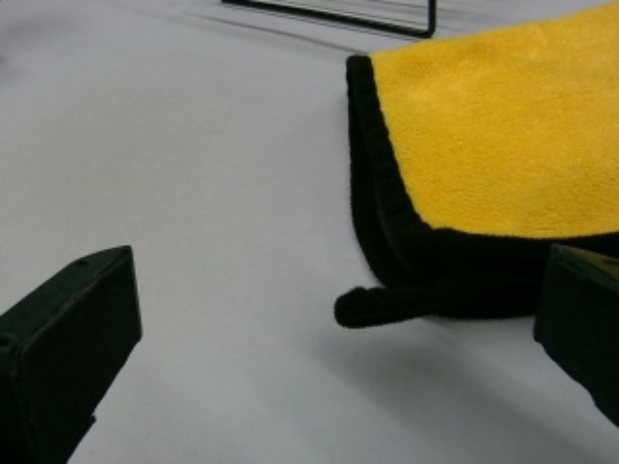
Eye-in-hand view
[request] At what distance from the camera does the point at x=91, y=147 appear? No need to be exact.
[reply] Roughly 25 centimetres
[request] Which one is closer up, the point at x=215, y=292 or the point at x=548, y=331?
[reply] The point at x=548, y=331
[request] I want to know how far the point at x=581, y=331 is from the camera. No need to be exact.
[reply] Roughly 8 centimetres
[request] Can you tell if the point at x=329, y=318 is closer to the camera than the point at x=8, y=231?
[reply] Yep
[request] distance from camera to the point at x=500, y=167? No need to be exact.
[reply] Roughly 16 centimetres
[request] What's the spatial distance between the point at x=8, y=231 and the point at x=548, y=331? No need to be exact.
[reply] Roughly 25 centimetres
[request] Determine the distance from the point at x=500, y=167 to the point at x=329, y=318. No need to be exact.
[reply] Roughly 9 centimetres
